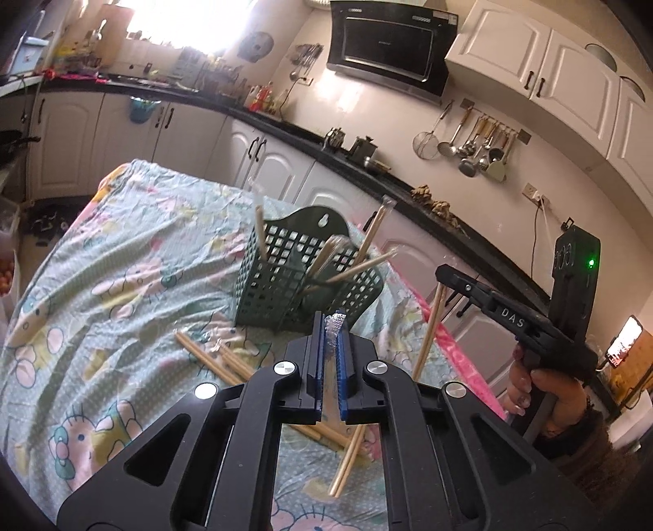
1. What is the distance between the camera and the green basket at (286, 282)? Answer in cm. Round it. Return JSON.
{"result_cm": 29}
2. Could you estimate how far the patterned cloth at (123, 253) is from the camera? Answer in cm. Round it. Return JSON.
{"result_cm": 27}
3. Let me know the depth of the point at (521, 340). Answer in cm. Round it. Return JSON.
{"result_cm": 13}
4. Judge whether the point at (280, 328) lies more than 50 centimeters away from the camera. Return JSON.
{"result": false}
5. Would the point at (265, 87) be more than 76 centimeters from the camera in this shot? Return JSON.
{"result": true}
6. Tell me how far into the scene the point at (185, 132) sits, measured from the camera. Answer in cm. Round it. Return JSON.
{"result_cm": 119}
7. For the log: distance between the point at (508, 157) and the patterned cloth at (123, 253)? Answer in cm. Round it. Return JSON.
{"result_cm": 154}
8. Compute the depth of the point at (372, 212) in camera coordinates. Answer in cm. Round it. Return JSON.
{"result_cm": 91}
